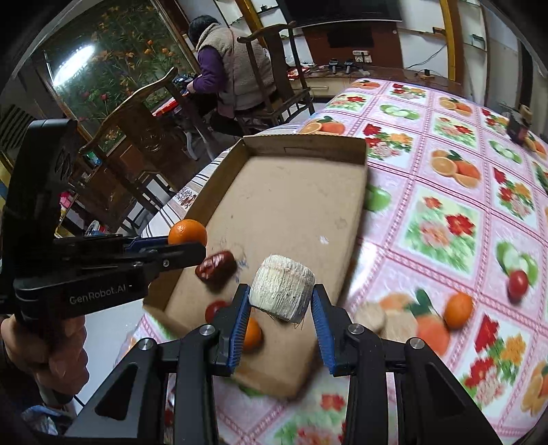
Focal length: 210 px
Q: Would sliding the white chunk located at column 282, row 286 a little leftward in the image bring it nearer to the small orange fruit located at column 187, row 230?
A: Yes.
Q: Suppose a fan blew on the small orange fruit located at column 187, row 230 from the side that faces away from the centre of the picture. Which way would it get pushed, right or left?
A: Right.
Q: If the arm drove the camera straight at either of the white chunk or the small orange fruit located at column 187, row 230 at the same speed, which would leave more time to stop before impact?
A: The small orange fruit.
